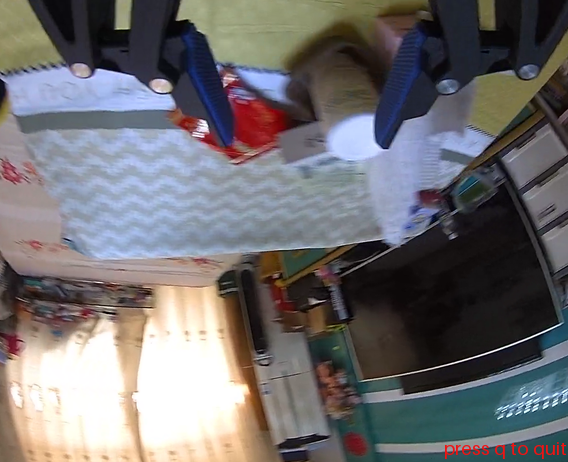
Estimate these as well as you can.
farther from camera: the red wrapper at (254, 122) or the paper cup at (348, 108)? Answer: red wrapper
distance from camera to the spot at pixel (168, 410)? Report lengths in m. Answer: 2.190
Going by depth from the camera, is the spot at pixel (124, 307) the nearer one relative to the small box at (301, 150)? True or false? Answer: false
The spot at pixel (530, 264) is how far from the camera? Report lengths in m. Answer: 1.103
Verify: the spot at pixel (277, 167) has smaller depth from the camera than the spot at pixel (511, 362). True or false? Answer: true
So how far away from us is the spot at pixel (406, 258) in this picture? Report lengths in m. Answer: 1.777
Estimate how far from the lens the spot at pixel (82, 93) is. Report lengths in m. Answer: 0.183
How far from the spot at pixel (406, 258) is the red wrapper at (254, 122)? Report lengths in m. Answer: 1.762
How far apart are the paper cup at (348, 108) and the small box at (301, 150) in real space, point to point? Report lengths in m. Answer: 0.071
